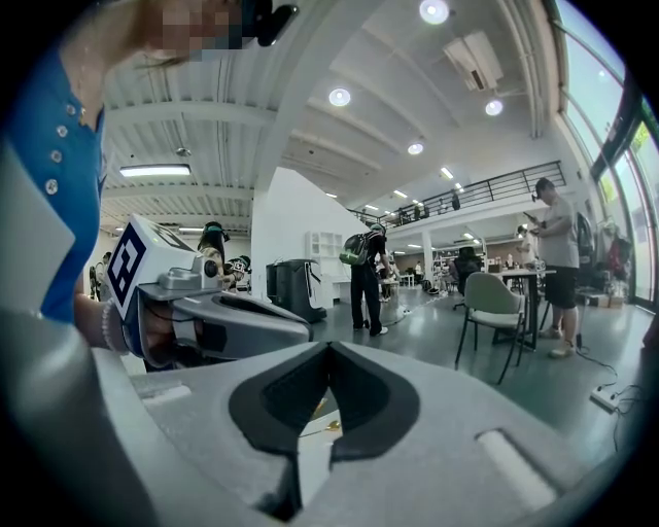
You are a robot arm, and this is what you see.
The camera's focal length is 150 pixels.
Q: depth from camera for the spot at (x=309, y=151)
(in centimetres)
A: 529.9 centimetres
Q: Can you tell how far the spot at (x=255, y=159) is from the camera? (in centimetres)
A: 196.9 centimetres
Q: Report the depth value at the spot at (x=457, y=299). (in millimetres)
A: 3312 millimetres
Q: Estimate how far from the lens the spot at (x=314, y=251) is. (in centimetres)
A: 377.9 centimetres
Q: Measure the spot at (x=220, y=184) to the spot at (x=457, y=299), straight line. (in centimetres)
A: 596.3 centimetres
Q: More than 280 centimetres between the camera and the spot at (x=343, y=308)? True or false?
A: true
